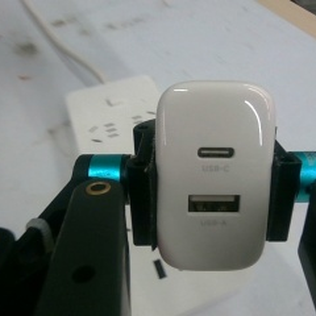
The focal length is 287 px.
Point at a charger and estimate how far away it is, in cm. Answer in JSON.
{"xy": [215, 178], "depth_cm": 8.7}
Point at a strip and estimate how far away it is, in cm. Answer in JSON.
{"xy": [111, 112], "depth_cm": 26.1}
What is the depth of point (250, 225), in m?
0.089
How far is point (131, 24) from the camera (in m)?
0.398
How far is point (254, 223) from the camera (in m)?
0.089
